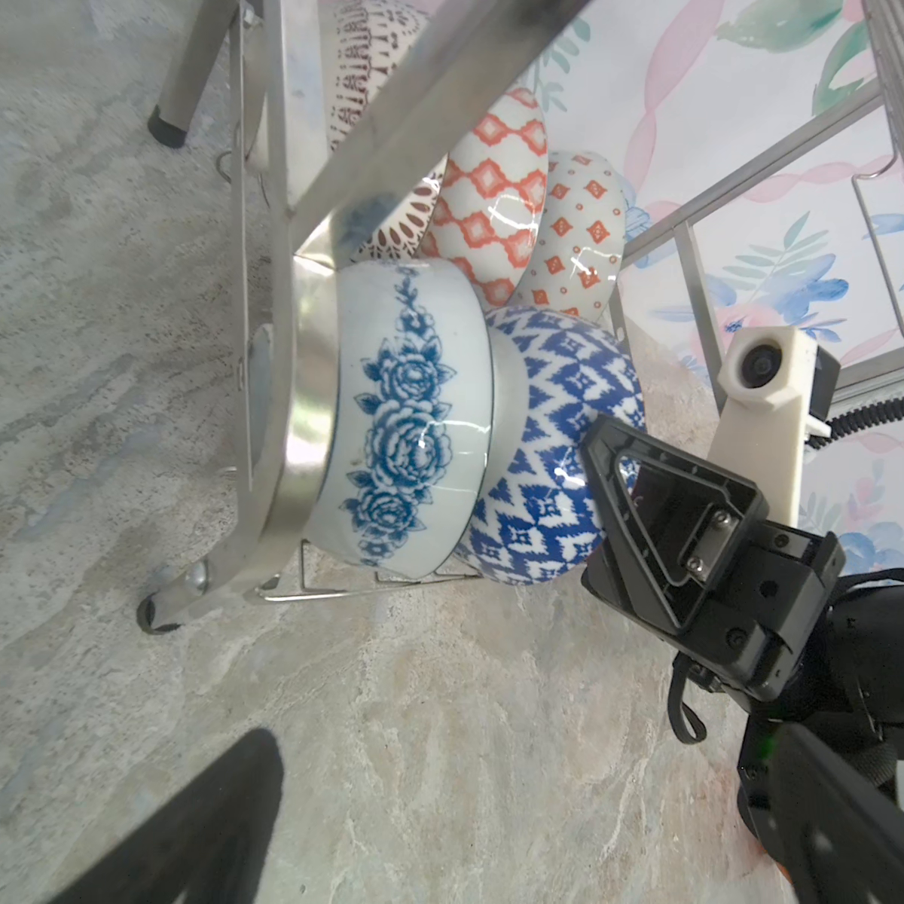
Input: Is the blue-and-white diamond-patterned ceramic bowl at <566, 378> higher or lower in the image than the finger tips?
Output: higher
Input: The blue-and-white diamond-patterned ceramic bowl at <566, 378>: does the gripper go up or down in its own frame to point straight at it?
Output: up
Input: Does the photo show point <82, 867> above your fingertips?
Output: nope
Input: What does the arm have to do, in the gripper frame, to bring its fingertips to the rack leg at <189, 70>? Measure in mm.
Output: left by 151; up by 135; forward by 224
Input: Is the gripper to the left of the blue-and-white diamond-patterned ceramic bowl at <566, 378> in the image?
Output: yep
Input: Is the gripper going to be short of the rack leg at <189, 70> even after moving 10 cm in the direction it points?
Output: yep
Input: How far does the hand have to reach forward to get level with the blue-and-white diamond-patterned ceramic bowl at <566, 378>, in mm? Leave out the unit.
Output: 112
